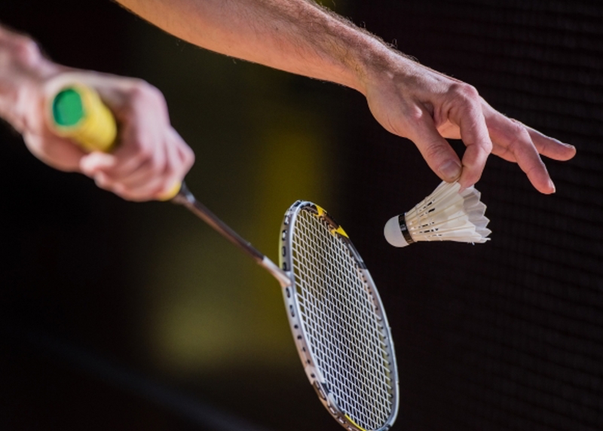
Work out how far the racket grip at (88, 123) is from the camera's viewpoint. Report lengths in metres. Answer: Around 0.819 m.
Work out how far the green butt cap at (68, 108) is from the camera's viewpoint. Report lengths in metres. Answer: Around 0.820 m.
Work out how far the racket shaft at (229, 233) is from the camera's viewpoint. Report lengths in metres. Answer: Around 1.058 m.
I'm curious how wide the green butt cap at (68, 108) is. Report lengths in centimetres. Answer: Close to 2.8 cm.
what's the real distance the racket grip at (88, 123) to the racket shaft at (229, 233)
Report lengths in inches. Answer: Roughly 10.5 in in a straight line.
